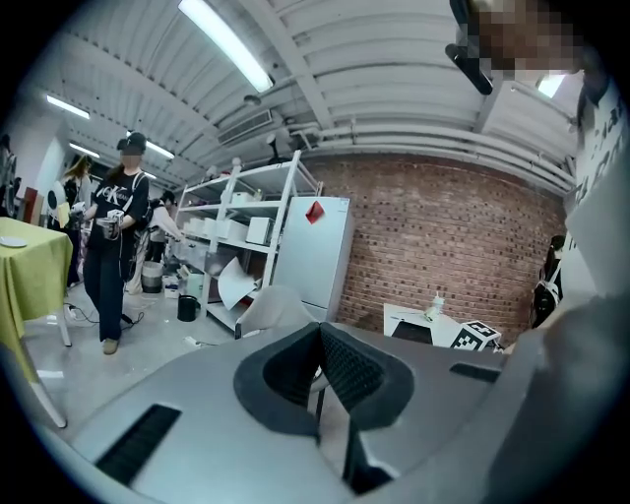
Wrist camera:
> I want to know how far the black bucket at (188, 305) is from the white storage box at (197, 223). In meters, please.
~1.181 meters
